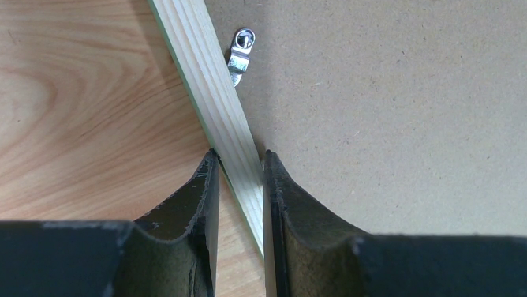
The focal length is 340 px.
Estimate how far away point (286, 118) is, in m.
0.15
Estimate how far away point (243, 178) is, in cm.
15.6
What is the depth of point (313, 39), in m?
0.14
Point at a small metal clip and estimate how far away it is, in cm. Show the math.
Position in the image: (245, 37)
Edges: (232, 80), (247, 28)
Span in pixels = sqrt((247 - 232)^2 + (80 - 28)^2) = 54 px
Actual span ≈ 2.1 cm
Distance from the camera = focal length * actual span / span in pixels = 340 * 2.1 / 54 = 13.2 cm
